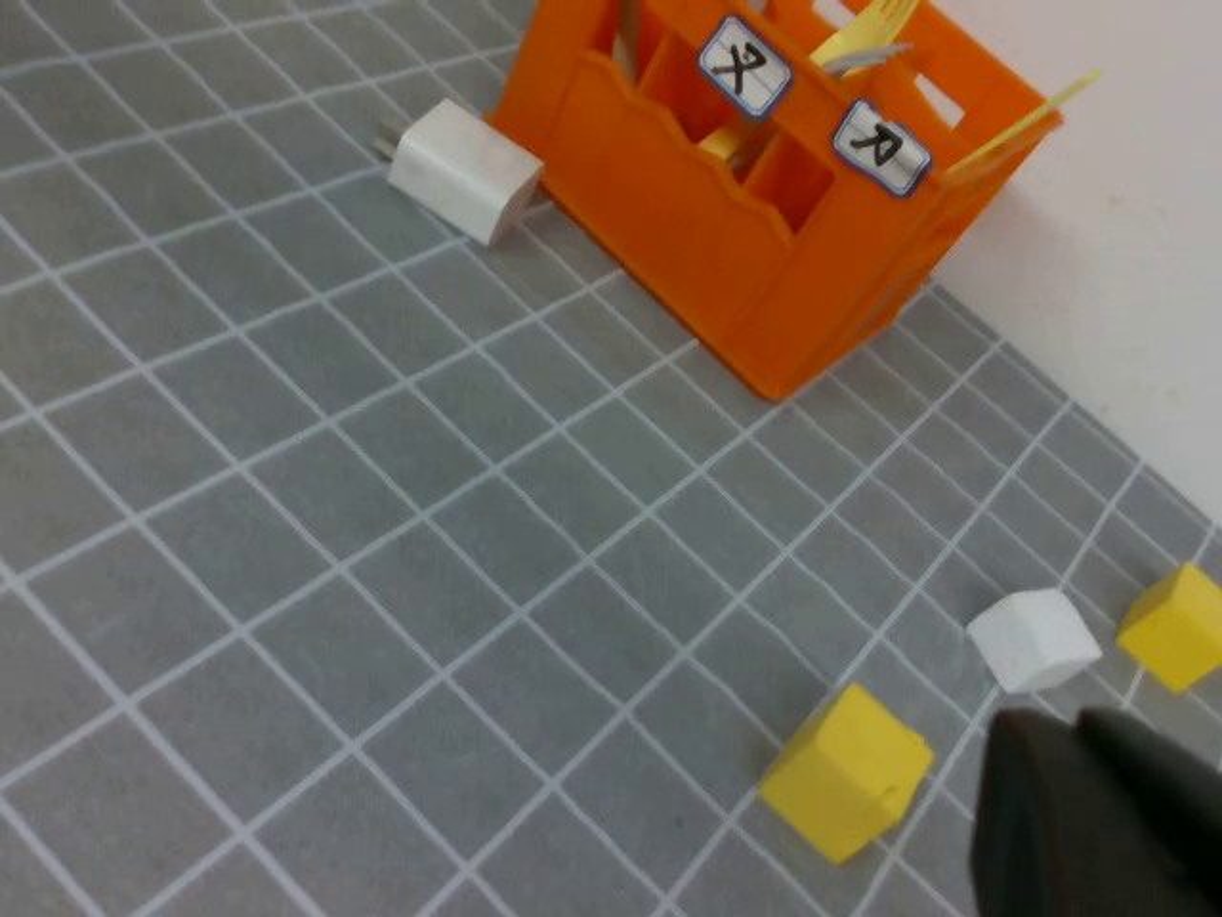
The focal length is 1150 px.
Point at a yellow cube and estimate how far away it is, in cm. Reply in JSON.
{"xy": [846, 774], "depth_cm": 35.1}
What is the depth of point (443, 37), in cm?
57.2
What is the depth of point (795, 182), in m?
0.470
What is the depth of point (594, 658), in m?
0.382
